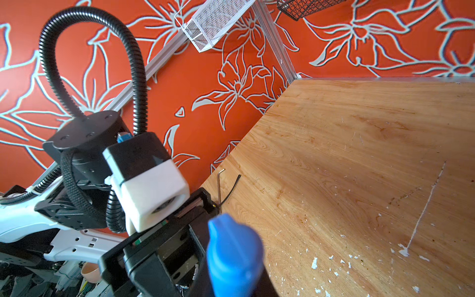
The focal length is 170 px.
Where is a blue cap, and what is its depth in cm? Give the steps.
Position in the image: (235, 252)
Endpoints: (206, 255), (263, 255)
Apparent size = 263 - 206 = 57 px
True size: about 2.6 cm
Depth = focal length * true size / apparent size = 170 * 2.6 / 57 = 7.8 cm
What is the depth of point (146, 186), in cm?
9.1
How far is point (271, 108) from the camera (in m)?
0.754
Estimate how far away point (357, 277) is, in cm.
28.0
